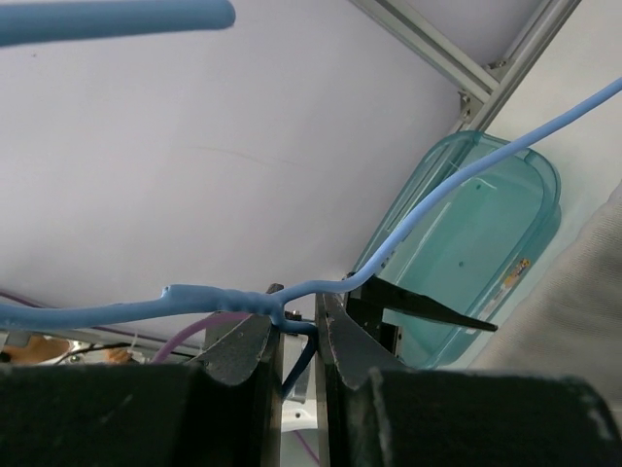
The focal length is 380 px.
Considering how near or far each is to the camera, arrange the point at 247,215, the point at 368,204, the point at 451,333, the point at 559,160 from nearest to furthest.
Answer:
the point at 451,333 < the point at 559,160 < the point at 247,215 < the point at 368,204

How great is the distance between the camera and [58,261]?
2.105 feet

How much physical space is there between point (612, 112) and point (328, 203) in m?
0.442

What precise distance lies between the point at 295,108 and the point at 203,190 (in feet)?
0.672

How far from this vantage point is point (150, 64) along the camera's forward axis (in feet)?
1.713

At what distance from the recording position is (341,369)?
0.069 m

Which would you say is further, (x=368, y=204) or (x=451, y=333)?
(x=368, y=204)

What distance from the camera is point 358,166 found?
696 millimetres

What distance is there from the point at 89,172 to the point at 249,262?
0.314 meters

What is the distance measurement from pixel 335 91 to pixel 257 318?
1.865ft

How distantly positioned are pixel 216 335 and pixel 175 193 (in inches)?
14.24

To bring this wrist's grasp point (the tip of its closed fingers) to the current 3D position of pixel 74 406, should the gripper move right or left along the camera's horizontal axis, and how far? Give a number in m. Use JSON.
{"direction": "left", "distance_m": 0.016}

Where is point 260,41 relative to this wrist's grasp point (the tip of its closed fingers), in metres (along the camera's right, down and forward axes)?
(-0.067, -0.298, 0.389)

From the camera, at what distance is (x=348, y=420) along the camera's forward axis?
0.165 feet

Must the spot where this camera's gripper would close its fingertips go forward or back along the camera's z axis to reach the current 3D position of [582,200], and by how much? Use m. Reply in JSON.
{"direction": "forward", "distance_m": 0.339}

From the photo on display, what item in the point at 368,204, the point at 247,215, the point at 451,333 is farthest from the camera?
the point at 368,204

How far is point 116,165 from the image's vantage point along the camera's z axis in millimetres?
584

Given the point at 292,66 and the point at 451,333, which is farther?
the point at 292,66

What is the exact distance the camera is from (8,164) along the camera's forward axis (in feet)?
1.778

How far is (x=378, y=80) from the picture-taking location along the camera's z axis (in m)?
0.616

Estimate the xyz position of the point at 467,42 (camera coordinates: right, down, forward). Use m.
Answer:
(0.264, -0.326, 0.633)

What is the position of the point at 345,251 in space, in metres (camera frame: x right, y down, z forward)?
(0.072, 0.031, 0.800)

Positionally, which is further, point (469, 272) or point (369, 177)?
point (369, 177)

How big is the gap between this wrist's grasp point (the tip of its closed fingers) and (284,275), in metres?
0.649

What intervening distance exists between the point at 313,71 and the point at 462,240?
359 millimetres

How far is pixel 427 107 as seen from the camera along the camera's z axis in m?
0.667

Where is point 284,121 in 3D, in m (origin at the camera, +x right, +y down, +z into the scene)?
(-0.043, -0.186, 0.613)
